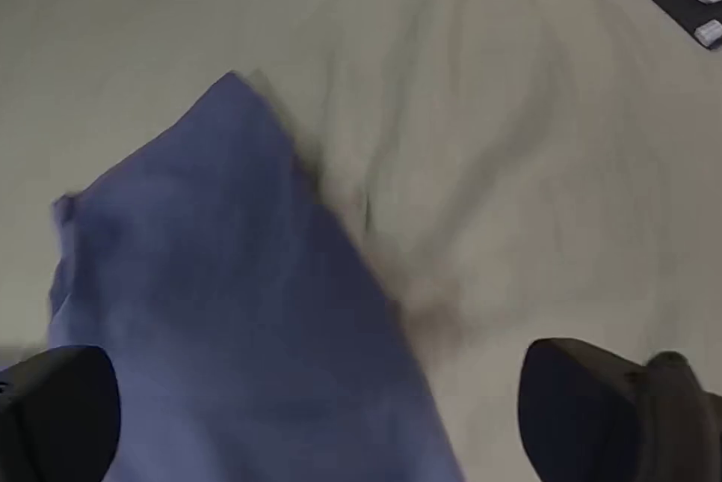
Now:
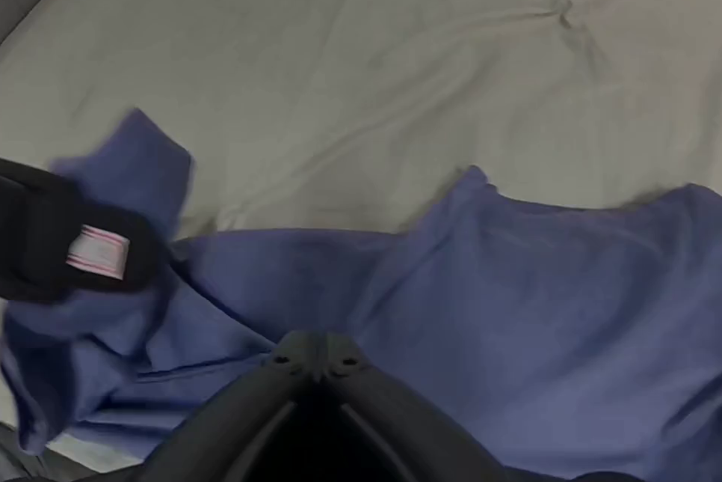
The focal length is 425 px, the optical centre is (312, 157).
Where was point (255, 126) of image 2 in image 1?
out of view
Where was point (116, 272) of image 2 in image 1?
moved
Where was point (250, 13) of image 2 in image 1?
out of view
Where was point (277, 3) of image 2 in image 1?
[0, 219]
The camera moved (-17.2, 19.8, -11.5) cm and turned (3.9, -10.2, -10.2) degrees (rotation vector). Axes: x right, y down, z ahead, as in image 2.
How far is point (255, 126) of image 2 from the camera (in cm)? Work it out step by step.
Same point in image 1: out of view, so can't triangulate
Depth by eye ≈ 32.9 cm
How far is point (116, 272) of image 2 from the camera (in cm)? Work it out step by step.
Same point in image 1: it moved, so can't triangulate
Depth by eye ≈ 16.0 cm
